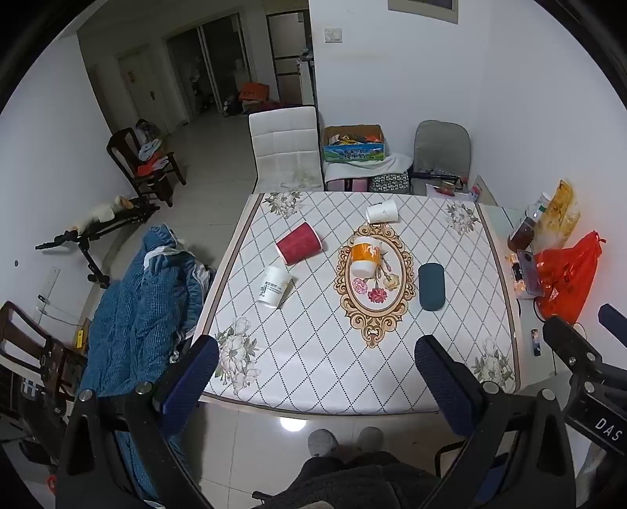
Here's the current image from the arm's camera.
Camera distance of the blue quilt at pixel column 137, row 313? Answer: ~87.3 cm
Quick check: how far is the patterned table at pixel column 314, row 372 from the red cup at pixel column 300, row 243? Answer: ~32.8 cm
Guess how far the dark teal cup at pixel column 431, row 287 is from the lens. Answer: ~54.1 cm
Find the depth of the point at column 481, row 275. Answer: ~59.3 cm
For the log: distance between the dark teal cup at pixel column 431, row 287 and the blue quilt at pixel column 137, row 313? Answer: ~117.1 cm
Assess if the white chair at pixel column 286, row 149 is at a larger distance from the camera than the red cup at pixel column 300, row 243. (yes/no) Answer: Yes
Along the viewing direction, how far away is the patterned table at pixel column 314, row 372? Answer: ~49.8 cm
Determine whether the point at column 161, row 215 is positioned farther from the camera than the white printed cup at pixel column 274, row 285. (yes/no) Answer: Yes
